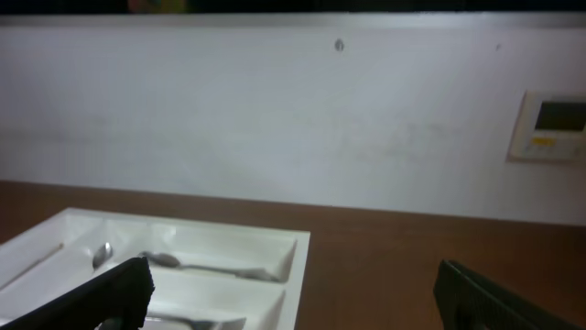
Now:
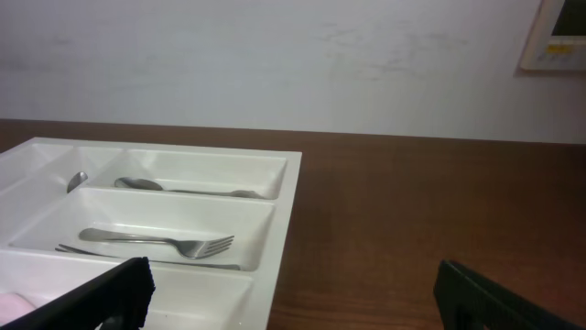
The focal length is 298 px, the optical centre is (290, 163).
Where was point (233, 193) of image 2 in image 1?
[245, 273]
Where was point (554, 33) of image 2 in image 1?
[537, 127]
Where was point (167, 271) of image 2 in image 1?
out of view
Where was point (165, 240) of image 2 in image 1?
[181, 320]
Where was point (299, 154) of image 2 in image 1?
[308, 234]
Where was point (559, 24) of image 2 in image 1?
[540, 120]
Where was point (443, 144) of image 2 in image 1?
[444, 222]
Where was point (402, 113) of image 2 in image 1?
[404, 191]
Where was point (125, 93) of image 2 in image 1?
[150, 165]
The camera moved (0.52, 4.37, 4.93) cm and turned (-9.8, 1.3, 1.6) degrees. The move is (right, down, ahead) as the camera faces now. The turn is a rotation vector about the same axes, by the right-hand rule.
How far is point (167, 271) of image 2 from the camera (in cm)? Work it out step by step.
In image 1: out of view, so can't triangulate
Depth by eye: about 24.3 cm
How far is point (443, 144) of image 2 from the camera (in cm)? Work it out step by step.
In image 1: (444, 222)
Lens distortion: small
Corrected for the turn = (444, 222) rotated by (9.8, -1.3, -1.6) degrees = (434, 166)
Disparity in y = 166 - 144 = 22 px
Pixels from centre = 166 - 163 = 3 px
Depth = (focal length * move down - pixels from centre * move ahead) / disparity = (298 * 4.37 - 3 * 4.93) / 22 = (1302.26 - 14.79) / 22 = 1287.47 / 22 = 58.5 cm
